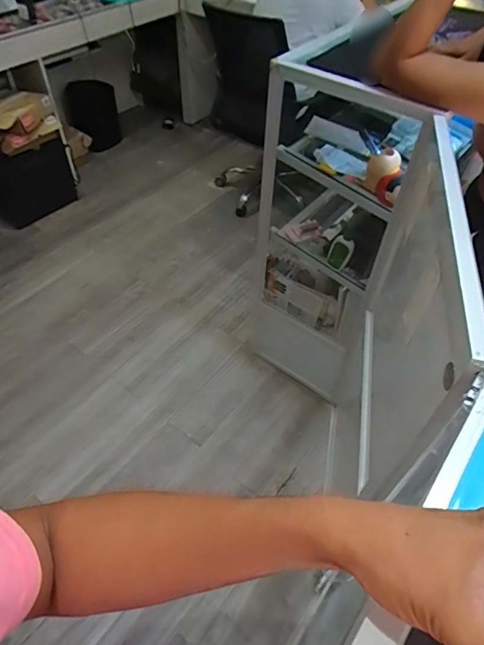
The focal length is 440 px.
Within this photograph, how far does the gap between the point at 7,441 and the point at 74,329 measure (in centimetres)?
55.0

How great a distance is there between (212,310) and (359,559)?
175.7 cm

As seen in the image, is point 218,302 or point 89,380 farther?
point 218,302

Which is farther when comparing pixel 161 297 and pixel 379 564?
pixel 161 297

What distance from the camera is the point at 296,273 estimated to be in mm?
1516

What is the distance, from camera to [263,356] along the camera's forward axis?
70.84 inches

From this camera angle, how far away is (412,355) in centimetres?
143.3

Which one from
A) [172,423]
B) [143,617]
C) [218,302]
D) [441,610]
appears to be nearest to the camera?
[441,610]

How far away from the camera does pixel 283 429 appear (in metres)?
1.640

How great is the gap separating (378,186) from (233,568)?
0.947 metres

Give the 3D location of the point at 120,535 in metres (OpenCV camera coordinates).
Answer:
(-0.089, 0.156, 0.319)

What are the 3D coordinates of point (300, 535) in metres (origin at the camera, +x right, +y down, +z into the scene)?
(0.038, 0.140, 0.287)

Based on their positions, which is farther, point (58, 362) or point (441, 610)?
point (58, 362)

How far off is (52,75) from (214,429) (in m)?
1.906

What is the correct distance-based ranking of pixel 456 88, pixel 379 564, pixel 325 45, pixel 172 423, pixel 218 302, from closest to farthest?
pixel 379 564
pixel 456 88
pixel 325 45
pixel 172 423
pixel 218 302

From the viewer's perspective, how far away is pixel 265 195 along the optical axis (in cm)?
125.5

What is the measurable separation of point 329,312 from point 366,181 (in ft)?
1.593

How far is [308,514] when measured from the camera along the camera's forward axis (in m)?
0.283

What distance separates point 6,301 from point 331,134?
58.87 inches

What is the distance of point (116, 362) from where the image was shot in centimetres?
174.1

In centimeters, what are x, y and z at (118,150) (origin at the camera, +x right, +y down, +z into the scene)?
(-74.2, -103.2, 269.8)

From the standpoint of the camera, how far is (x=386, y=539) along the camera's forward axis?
262 millimetres

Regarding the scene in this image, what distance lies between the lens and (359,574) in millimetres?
261
